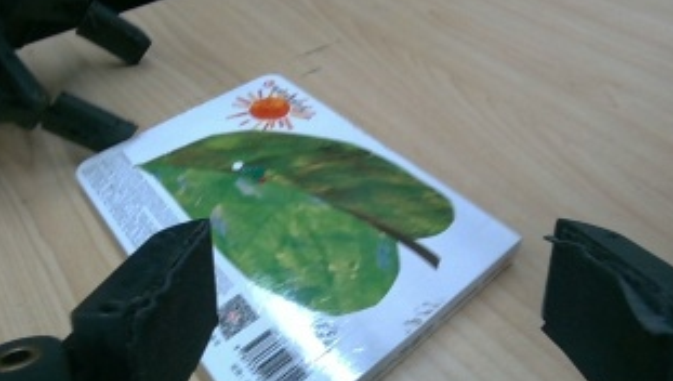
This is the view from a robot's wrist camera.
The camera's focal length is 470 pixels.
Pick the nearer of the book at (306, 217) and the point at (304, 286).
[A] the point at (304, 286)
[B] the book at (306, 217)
A

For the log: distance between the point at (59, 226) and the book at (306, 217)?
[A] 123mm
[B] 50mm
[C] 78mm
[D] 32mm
A

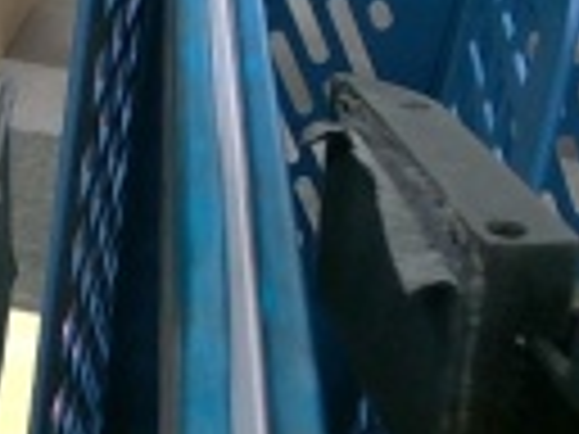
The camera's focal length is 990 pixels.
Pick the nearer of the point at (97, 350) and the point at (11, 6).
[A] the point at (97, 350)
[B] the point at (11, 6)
A

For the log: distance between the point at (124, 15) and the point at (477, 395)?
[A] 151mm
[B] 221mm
A

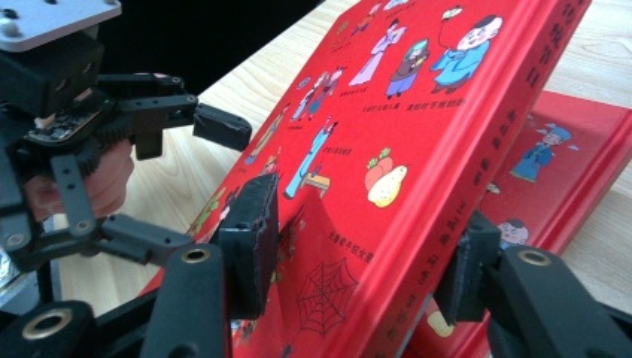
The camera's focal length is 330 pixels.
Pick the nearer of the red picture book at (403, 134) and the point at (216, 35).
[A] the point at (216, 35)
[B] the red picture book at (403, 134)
B

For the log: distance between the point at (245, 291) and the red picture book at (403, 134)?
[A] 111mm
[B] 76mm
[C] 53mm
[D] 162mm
C

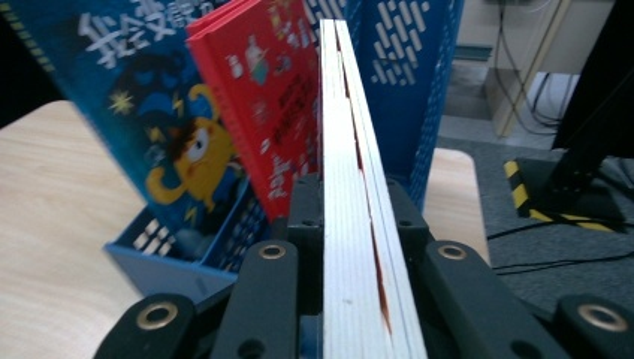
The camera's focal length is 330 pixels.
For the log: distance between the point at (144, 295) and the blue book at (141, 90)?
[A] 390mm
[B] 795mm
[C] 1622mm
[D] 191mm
D

